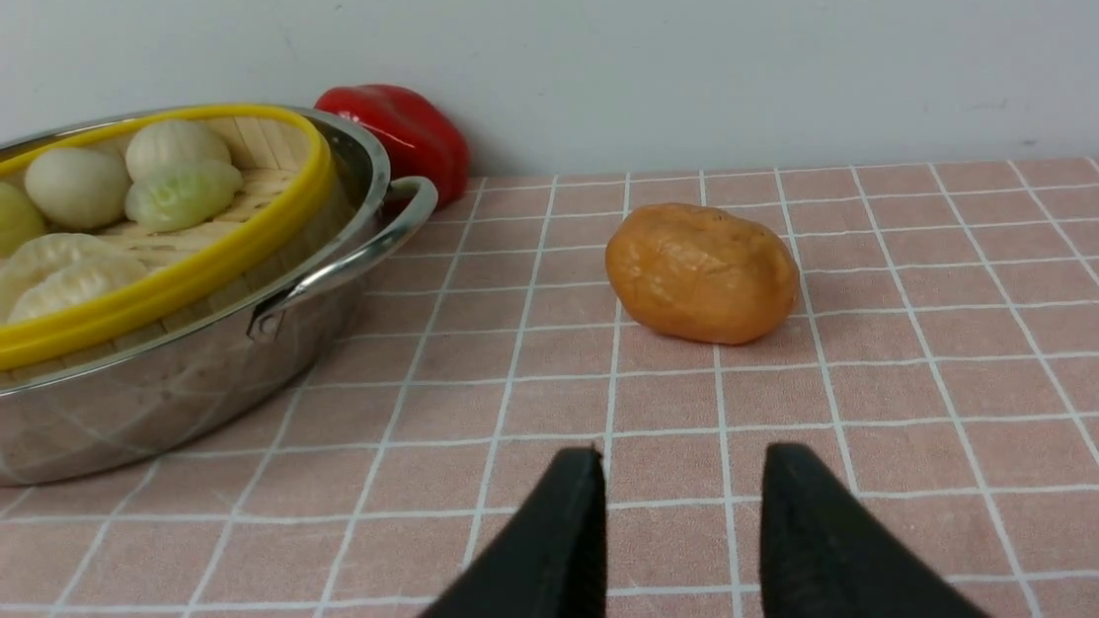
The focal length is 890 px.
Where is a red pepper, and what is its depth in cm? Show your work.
Pixel: (423, 142)
Opposite edges: (352, 87), (465, 188)
Span in pixels = √((465 - 352)² + (188 - 87)²) = 152 px
Actual span ≈ 8.7 cm
Distance from the camera = focal length × actual span / span in pixels = 890 × 8.7 / 152 = 50.9 cm
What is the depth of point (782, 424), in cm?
36.6
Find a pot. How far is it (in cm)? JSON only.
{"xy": [103, 414], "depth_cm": 34.2}
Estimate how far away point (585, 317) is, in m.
0.45
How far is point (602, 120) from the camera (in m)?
0.57
